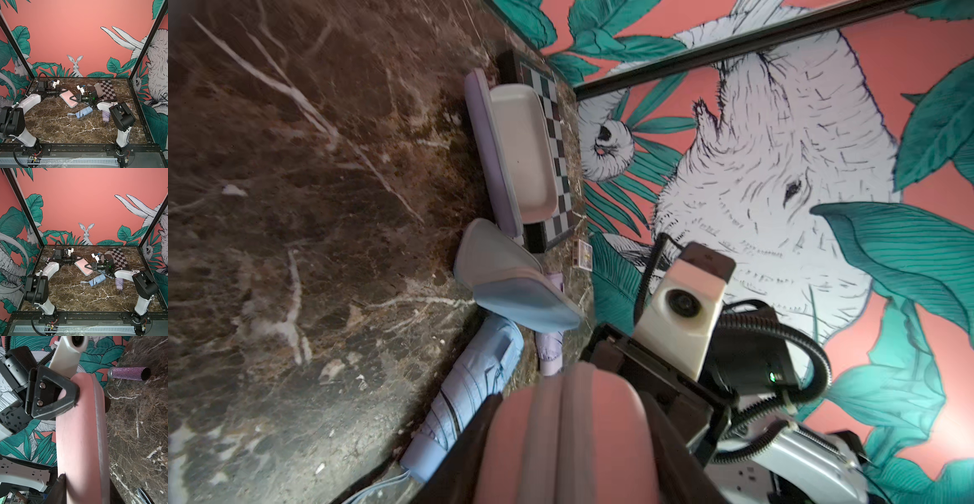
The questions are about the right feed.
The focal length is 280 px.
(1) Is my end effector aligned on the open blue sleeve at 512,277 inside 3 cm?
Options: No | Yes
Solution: No
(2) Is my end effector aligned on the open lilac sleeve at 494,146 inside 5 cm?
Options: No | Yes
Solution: No
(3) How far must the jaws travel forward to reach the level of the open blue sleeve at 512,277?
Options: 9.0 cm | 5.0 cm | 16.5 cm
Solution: 16.5 cm
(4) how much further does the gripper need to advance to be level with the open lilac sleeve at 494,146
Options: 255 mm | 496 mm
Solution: 255 mm
